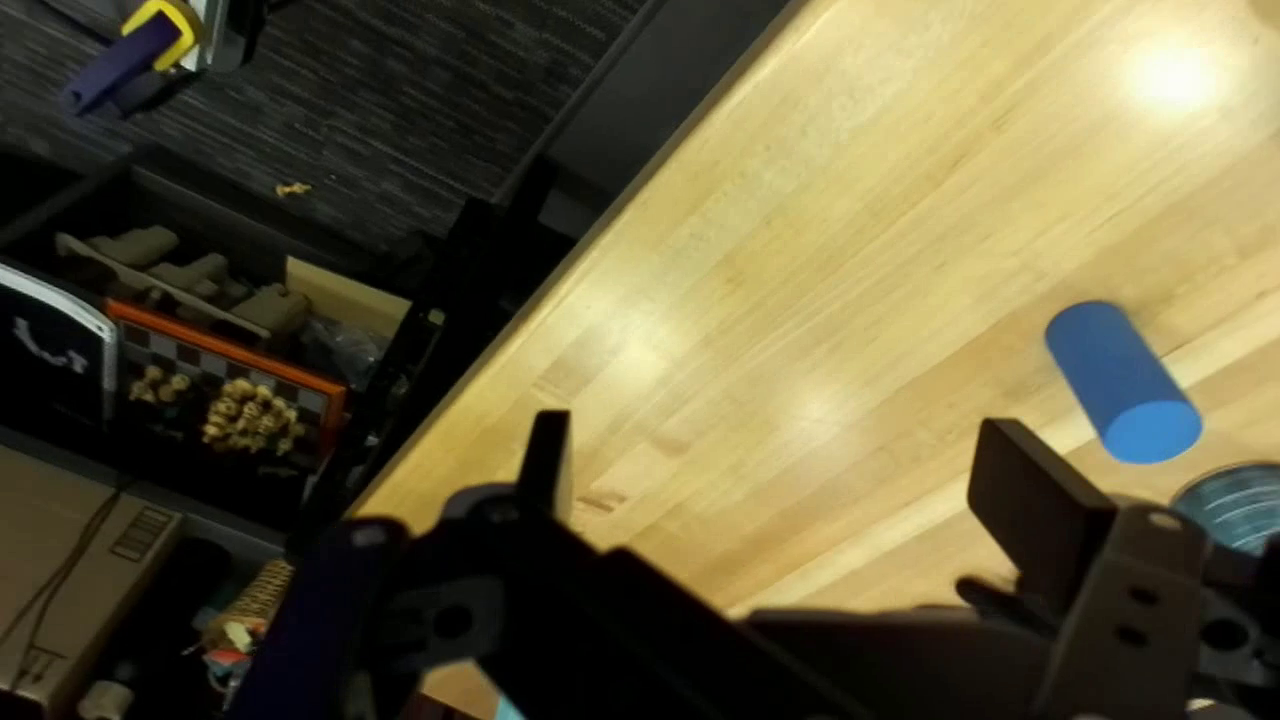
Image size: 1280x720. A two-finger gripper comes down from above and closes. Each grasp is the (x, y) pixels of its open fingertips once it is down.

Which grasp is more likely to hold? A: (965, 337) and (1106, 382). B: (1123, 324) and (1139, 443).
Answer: B

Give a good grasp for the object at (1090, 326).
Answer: [[1059, 415], [1195, 359]]

